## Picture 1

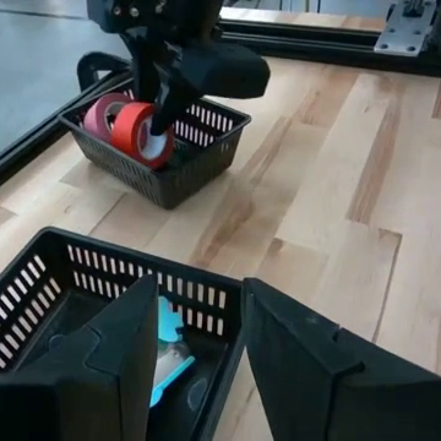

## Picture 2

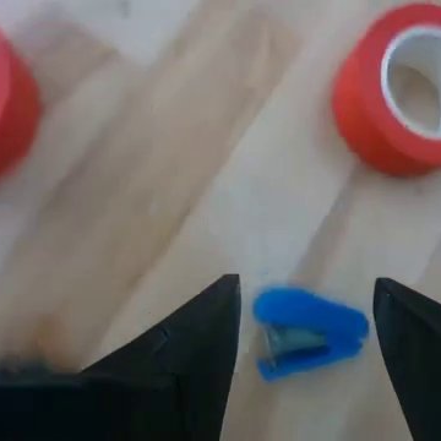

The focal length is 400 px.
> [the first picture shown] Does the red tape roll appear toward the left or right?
left
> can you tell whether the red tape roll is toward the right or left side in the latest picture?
right
